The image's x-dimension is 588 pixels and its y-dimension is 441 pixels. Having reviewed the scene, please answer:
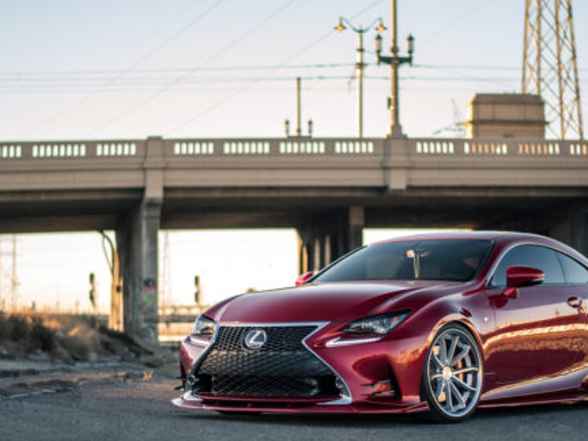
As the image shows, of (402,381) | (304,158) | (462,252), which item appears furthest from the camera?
(304,158)

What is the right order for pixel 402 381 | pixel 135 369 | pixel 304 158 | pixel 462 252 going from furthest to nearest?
pixel 304 158 → pixel 135 369 → pixel 462 252 → pixel 402 381

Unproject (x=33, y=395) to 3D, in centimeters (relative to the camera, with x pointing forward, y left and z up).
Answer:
(1014, 239, -160)

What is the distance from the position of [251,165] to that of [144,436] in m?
36.3

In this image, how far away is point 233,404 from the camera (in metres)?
7.83

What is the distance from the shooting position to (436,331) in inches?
304

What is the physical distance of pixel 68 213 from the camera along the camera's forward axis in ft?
168

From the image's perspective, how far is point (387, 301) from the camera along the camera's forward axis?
7722 millimetres

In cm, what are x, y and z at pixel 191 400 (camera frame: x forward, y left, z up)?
(814, 76, -133)

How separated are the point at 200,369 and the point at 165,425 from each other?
2.38ft

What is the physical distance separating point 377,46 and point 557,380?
1365 inches

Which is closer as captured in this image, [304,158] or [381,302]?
[381,302]

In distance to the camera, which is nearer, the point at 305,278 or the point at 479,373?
the point at 479,373

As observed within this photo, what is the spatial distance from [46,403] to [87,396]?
88cm

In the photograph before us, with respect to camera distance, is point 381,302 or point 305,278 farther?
point 305,278

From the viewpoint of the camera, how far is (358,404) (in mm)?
7385

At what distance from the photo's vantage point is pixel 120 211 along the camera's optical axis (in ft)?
168

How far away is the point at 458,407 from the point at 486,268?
1286 mm

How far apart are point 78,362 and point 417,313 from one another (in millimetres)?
16710

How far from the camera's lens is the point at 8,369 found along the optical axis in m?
16.2

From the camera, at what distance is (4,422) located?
757 cm

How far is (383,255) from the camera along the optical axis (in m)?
9.39

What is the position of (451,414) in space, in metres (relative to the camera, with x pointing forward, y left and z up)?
(7.74, -1.10, -1.36)
